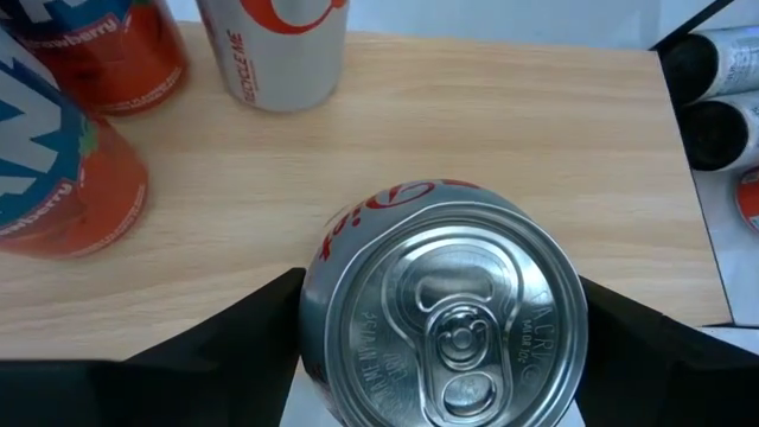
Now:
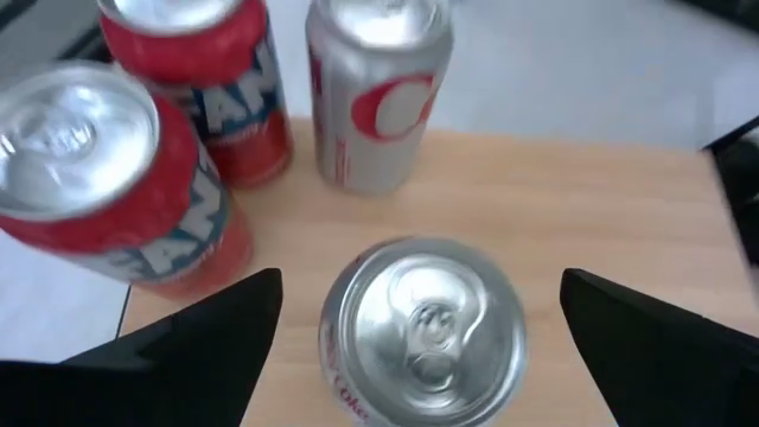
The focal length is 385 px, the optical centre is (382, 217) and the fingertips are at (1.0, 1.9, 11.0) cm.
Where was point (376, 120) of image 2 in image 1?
[273, 2]
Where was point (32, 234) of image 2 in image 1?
out of view
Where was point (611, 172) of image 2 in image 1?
[561, 76]
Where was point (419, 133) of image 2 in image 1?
[339, 25]
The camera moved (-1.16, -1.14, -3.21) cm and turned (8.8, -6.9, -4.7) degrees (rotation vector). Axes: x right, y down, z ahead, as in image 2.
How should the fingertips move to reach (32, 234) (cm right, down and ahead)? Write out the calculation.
In image 1: out of view, so can't triangulate
Estimated depth: about 11.2 cm
Right of the camera = (x - centre x) * depth / focal length = (32 - 382) * 11.2 / 385 = -10.2 cm
Down from the camera = (y - centre y) * depth / focal length = (234 - 217) * 11.2 / 385 = 0.5 cm
From the fingertips = (right, down, depth) - fingertips = (-10.2, 0.5, 11.2) - (1.0, 1.9, 11.0) = (-11.2, -1.4, 0.2) cm
Between the fingers? no
